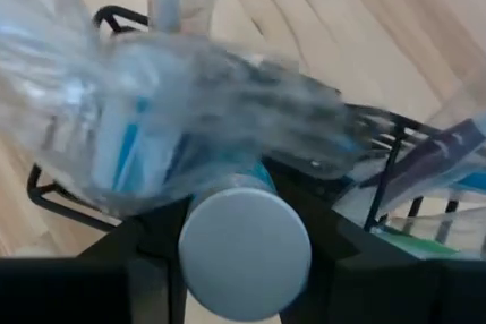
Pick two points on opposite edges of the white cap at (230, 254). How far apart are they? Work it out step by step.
True span ≈ 2.4 cm
Edge pixels: (179, 254), (310, 254)
Span in pixels = 310 − 179 = 131 px
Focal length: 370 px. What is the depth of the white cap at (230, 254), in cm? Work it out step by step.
Depth = focal length × true span ÷ span in pixels = 370 × 2.4 ÷ 131 = 6.8 cm
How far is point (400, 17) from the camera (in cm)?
22.5
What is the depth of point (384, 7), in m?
0.23
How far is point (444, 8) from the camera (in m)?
0.22
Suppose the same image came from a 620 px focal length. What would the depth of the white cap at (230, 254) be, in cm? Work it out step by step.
Depth = focal length × true span ÷ span in pixels = 620 × 2.4 ÷ 131 = 11.4 cm
